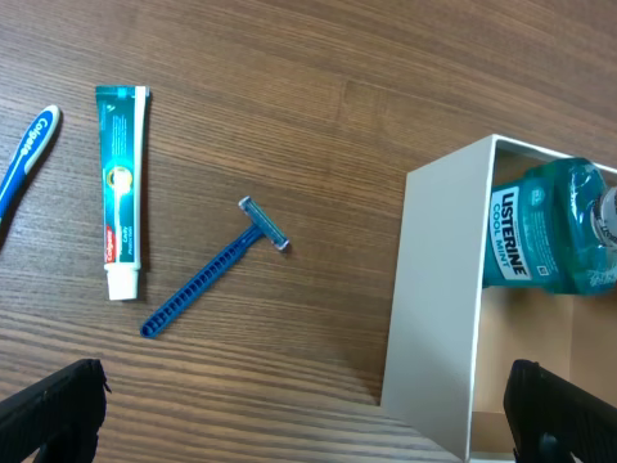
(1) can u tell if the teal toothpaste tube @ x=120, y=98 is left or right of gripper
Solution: Left.
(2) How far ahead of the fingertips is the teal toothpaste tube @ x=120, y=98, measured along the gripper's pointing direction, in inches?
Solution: 8.6 in.
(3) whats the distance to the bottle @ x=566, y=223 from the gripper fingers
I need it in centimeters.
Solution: 18.8 cm.
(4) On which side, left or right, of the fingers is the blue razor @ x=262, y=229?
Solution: Left.
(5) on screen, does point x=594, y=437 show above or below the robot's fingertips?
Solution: Below.
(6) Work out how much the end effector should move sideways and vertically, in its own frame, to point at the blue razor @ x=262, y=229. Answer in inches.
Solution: 1.2 in to the left, 2.1 in down.
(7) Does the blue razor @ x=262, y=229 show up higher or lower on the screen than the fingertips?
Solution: Higher.
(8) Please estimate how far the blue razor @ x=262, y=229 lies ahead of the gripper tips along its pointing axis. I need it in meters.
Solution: 0.191 m.
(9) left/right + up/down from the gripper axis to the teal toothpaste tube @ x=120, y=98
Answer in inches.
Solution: 4.9 in to the left, 1.2 in up.
